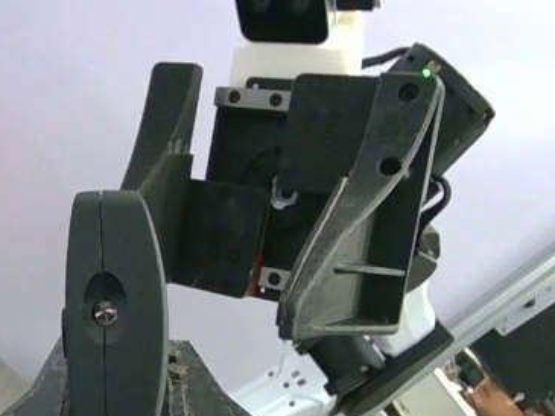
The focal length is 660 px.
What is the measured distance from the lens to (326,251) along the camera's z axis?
0.725 feet

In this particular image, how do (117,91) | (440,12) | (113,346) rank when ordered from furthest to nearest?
(440,12) → (117,91) → (113,346)

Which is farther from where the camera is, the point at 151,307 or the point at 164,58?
the point at 164,58

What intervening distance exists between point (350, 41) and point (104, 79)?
54.9cm

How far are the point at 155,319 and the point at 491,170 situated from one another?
0.858 m

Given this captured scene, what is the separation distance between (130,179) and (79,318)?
18.7 centimetres

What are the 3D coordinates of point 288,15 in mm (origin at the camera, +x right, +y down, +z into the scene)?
(3, -84, 303)

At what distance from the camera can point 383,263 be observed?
0.879 ft

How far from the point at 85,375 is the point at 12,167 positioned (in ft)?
2.530

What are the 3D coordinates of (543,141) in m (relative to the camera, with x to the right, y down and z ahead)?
(0.320, -0.078, 0.902)

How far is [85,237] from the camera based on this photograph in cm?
8.8

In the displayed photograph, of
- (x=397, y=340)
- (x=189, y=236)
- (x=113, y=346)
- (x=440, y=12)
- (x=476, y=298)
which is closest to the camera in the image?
(x=113, y=346)

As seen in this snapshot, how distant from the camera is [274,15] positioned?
11.99 inches

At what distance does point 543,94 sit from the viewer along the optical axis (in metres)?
0.891

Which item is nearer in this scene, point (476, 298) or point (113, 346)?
point (113, 346)

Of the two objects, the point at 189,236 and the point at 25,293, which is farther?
the point at 25,293

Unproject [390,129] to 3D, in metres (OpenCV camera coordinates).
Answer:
(0.040, -0.028, 0.260)

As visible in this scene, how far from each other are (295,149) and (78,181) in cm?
57.8

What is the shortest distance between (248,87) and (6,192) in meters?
0.584

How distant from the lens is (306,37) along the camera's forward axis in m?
0.307

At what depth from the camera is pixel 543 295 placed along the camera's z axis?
3.496 ft

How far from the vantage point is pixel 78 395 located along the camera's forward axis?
0.085m

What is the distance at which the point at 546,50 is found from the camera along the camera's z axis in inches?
34.68
